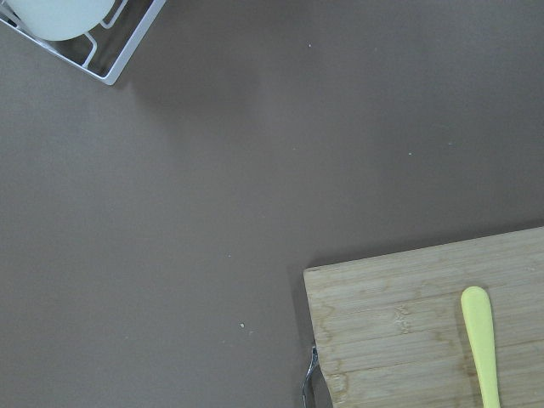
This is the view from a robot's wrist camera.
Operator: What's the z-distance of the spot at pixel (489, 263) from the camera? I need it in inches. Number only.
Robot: 12.7
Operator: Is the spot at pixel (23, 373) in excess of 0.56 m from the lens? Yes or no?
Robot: no
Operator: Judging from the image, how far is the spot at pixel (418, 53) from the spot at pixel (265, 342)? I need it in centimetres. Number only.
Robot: 29.7
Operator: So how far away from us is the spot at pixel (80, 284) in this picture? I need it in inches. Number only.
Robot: 14.1
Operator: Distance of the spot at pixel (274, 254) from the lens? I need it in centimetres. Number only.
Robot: 35.0
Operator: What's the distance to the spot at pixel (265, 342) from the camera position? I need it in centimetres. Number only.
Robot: 34.0
